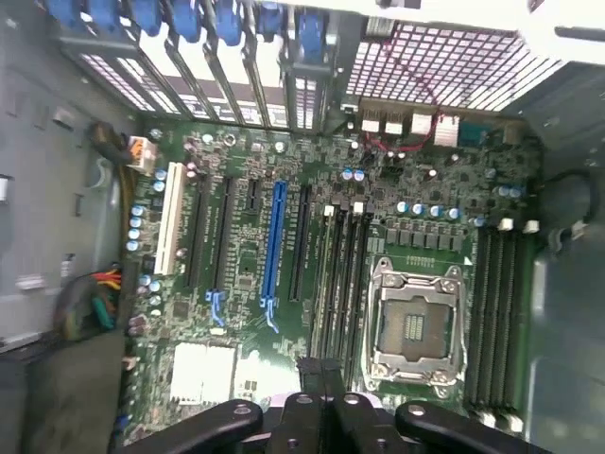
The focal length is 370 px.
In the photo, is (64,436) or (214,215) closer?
(64,436)

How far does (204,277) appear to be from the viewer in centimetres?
29.1

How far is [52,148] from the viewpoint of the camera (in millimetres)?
207

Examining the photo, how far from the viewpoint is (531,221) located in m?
0.279

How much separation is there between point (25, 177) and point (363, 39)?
184 millimetres

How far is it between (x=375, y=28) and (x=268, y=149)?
0.150m

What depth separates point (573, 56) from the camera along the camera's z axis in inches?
6.51

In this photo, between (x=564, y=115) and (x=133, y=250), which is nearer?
(x=564, y=115)

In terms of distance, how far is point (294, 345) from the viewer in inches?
11.36

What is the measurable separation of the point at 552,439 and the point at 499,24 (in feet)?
0.879

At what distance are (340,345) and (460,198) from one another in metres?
0.151

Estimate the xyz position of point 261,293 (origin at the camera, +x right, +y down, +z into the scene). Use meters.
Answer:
(-0.031, 0.048, 0.286)

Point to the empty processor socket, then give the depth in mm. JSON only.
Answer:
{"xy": [415, 326], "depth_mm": 288}

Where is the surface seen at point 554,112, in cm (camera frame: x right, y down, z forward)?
(15.4, -7.3, 22.5)

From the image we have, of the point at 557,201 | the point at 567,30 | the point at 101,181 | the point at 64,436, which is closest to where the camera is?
the point at 567,30

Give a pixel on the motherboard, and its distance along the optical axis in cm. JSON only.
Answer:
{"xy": [247, 275], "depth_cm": 29.2}

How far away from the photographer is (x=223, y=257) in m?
0.292

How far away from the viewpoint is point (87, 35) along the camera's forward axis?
19.1cm

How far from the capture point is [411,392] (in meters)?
0.286
